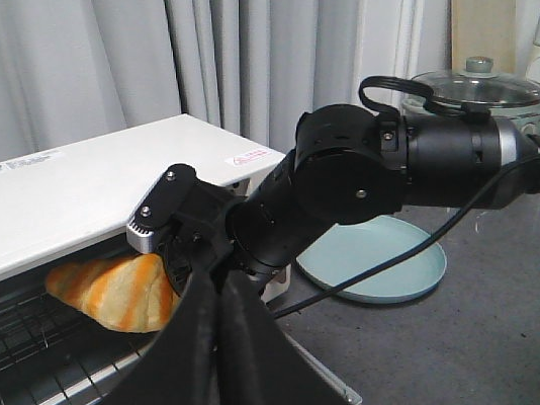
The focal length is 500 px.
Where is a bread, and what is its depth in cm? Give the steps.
Position in the image: (126, 293)
Endpoints: (63, 301), (172, 290)
Apparent span = sqrt((172 - 63)^2 + (301 - 290)^2) = 110 px
Actual span: about 10.9 cm
Depth = focal length * actual span / apparent span = 500 * 10.9 / 110 = 49.5 cm
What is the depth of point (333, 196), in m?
0.29
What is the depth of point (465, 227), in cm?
75.6
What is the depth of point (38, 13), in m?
0.62
